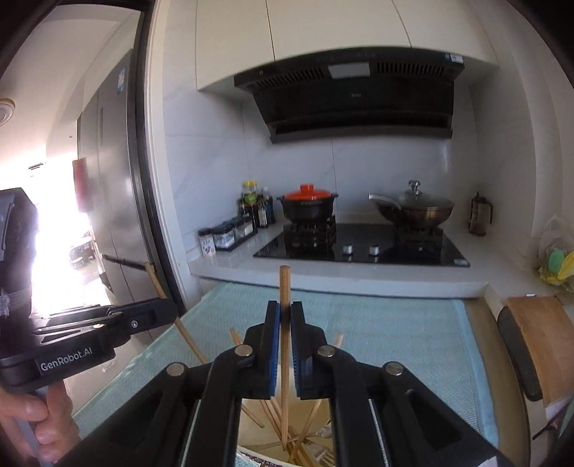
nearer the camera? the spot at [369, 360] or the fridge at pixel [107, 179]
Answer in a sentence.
The spot at [369, 360] sits closer.
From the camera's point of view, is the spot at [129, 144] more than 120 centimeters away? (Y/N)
N
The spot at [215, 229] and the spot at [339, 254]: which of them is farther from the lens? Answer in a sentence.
The spot at [215, 229] is deeper.
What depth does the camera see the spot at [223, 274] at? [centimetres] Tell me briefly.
Roughly 74.5 centimeters.
